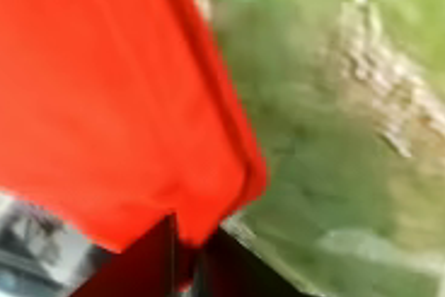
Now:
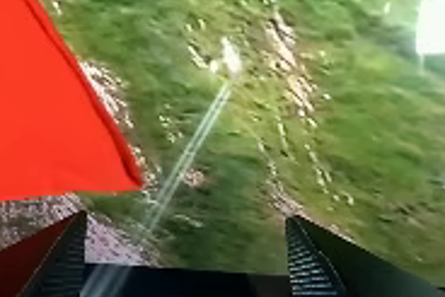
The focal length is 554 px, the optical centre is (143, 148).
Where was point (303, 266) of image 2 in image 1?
on the gripper
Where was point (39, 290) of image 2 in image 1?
on the gripper
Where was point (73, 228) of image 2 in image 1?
on the gripper
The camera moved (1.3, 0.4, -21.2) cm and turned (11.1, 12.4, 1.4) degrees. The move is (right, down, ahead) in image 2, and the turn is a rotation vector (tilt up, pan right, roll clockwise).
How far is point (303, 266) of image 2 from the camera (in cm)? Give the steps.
Match in image 1: it moves with the camera, so can't triangulate
Estimated depth ≈ 15.3 cm
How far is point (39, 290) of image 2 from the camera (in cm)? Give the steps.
Match in image 1: it moves with the camera, so can't triangulate
Estimated depth ≈ 12.9 cm
